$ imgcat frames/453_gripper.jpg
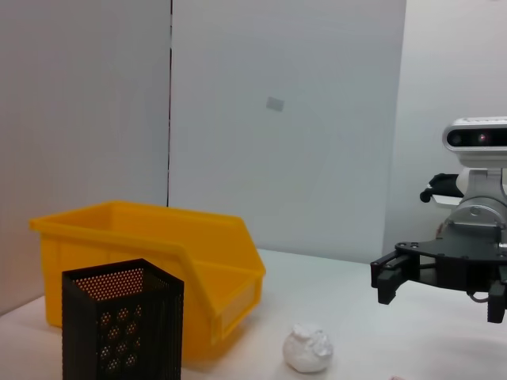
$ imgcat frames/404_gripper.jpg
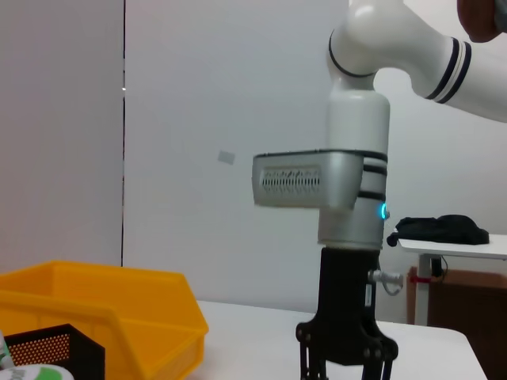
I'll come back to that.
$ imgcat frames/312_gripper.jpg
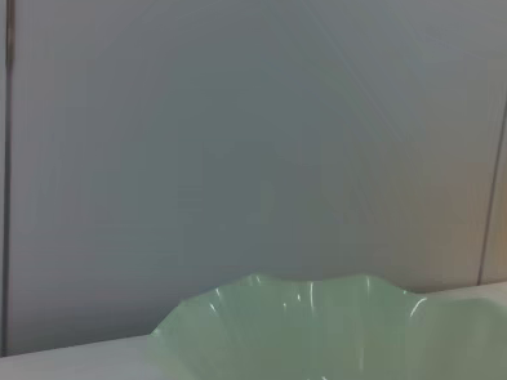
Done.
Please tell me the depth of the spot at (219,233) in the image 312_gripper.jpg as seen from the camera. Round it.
around 53 centimetres
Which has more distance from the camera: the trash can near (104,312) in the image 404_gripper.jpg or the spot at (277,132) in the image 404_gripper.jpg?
the spot at (277,132) in the image 404_gripper.jpg
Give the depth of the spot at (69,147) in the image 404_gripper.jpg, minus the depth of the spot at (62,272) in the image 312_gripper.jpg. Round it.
26 centimetres
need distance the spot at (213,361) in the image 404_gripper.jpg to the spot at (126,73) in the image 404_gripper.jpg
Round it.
around 53 centimetres
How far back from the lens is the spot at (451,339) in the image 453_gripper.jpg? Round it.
around 55 centimetres
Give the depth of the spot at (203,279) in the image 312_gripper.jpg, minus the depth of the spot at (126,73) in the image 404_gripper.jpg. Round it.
-34 centimetres
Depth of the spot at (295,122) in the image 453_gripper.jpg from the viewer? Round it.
around 83 centimetres
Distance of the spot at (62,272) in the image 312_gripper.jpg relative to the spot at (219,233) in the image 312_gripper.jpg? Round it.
around 11 centimetres
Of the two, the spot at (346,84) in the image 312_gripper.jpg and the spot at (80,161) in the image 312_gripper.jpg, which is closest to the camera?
the spot at (80,161) in the image 312_gripper.jpg
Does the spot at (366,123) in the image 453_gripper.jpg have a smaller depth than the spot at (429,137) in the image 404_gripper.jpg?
yes
